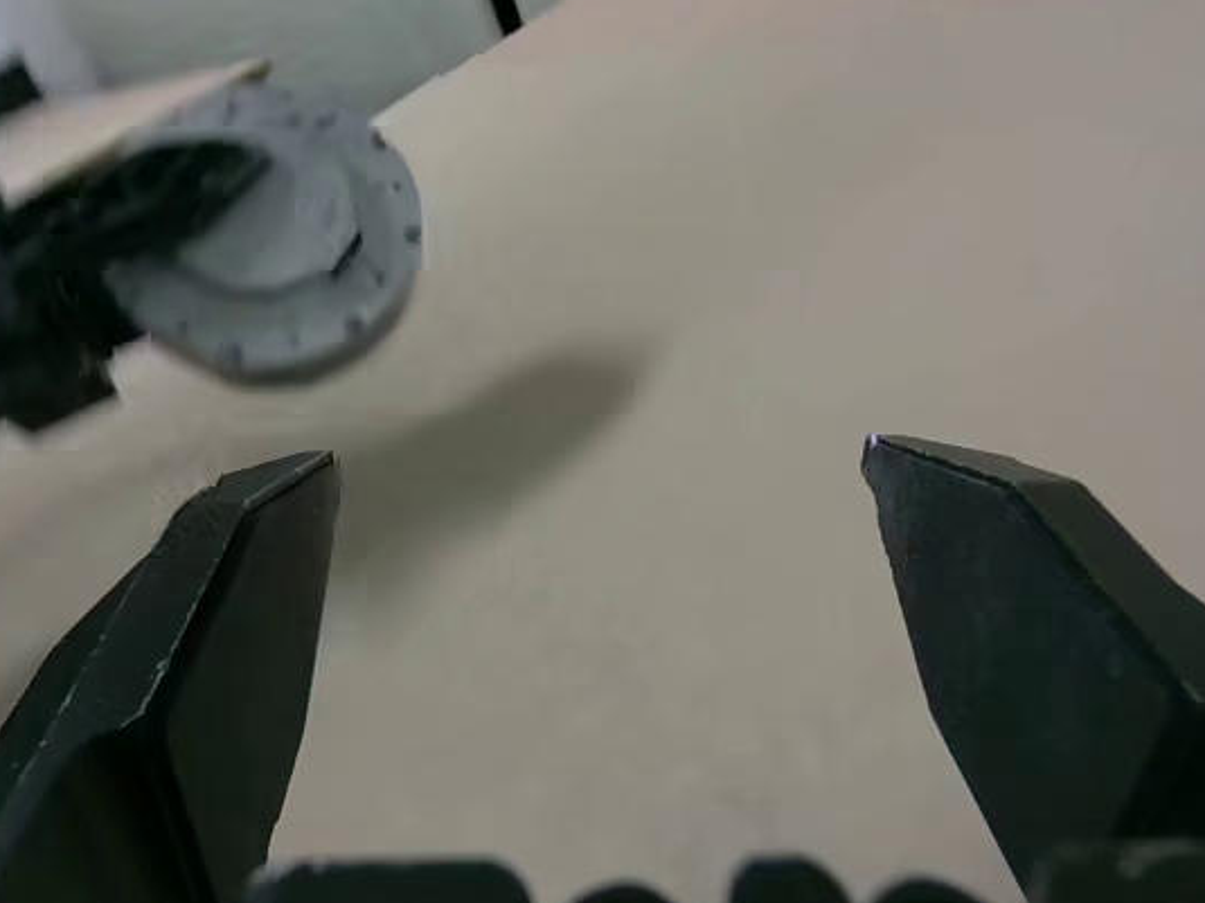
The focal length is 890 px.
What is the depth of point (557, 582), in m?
0.236
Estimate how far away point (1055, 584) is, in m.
0.069
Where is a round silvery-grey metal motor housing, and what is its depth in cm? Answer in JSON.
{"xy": [289, 289], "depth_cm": 23.8}
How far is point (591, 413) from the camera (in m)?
0.288
